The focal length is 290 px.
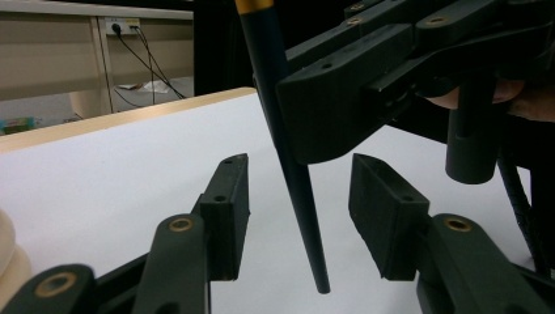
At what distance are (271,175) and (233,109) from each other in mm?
227

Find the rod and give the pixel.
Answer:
[297,182]

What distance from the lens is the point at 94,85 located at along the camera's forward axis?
143.2 cm

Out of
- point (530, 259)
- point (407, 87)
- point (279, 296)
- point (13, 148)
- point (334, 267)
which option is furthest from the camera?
point (13, 148)

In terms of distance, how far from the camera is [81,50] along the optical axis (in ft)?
4.33

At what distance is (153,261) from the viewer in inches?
2.62

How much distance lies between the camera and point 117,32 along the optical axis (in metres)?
1.37

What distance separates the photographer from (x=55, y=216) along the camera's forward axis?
24.7 centimetres

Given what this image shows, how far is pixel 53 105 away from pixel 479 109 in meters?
2.37

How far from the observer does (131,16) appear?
54.39 inches

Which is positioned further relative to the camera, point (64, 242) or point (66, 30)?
point (66, 30)

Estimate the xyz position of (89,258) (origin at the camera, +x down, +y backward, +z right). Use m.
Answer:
(0.077, -0.215, -0.144)

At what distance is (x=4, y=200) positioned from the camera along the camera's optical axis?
0.844ft

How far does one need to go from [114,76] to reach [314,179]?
149.9cm

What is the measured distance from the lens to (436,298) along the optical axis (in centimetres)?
7.5

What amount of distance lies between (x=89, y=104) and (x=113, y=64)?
1.179 ft

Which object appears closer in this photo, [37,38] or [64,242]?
[64,242]

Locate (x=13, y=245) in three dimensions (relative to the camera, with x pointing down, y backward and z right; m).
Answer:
(0.050, -0.162, -0.151)
